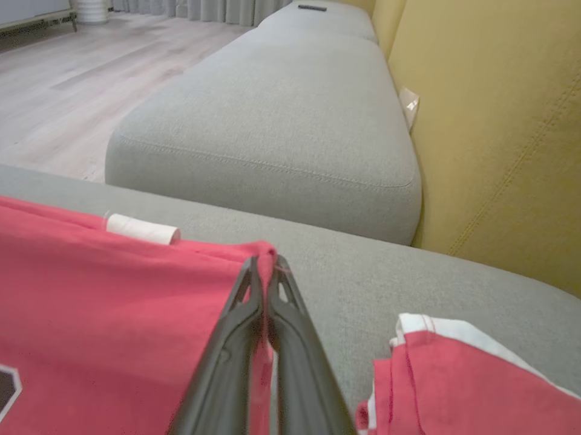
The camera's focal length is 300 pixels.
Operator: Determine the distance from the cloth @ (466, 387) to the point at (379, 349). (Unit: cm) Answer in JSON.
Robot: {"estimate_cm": 6.5}
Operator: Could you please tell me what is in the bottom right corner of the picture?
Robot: A red cloth with a white edge
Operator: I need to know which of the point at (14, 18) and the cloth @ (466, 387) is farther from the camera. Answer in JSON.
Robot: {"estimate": "point at (14, 18)"}
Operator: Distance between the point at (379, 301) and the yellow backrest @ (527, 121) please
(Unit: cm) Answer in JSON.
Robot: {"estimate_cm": 27.5}
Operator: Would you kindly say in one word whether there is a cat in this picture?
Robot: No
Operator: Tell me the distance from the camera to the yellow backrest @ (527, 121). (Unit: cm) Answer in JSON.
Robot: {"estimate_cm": 35.2}
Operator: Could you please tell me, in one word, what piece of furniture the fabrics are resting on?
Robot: Sofa
